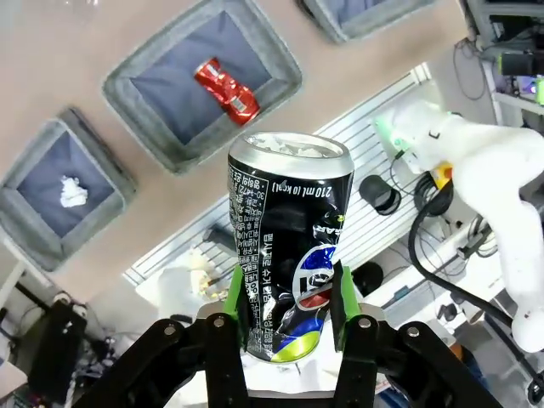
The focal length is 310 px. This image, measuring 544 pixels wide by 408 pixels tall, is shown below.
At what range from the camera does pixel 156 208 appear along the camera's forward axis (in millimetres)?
603

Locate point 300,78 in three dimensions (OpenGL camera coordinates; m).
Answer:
(0.039, 0.213, -0.477)

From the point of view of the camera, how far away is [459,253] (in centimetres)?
89.5

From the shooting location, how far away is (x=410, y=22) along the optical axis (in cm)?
52.6

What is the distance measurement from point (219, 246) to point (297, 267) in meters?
0.705

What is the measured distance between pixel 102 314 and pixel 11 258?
2.397 feet

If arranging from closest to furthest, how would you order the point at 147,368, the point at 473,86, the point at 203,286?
the point at 147,368, the point at 203,286, the point at 473,86

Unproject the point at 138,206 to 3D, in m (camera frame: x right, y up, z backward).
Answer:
(-0.283, 0.005, -0.592)

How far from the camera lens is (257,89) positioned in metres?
0.533

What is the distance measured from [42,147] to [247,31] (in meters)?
0.451

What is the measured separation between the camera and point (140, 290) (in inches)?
33.39

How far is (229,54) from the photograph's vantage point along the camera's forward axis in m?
0.495

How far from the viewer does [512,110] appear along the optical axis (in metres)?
1.601

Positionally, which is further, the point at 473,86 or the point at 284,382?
the point at 473,86

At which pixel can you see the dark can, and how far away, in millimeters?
[289,246], 116 millimeters

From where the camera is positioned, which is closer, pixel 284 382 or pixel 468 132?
pixel 468 132

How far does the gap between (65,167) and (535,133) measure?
919mm

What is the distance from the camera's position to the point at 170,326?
102 mm
